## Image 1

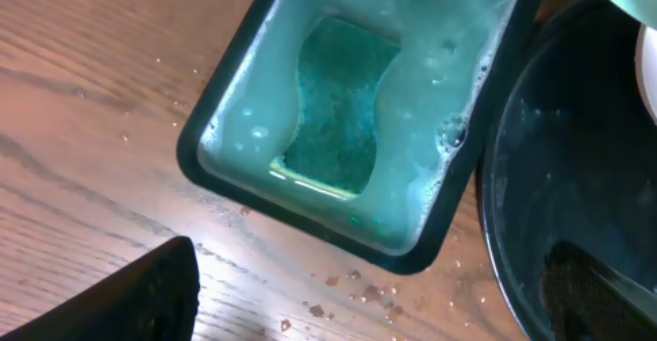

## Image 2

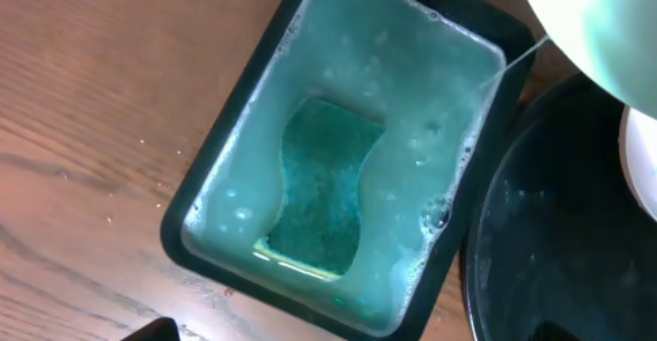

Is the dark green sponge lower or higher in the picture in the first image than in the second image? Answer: higher
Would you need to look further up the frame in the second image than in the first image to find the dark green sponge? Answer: no
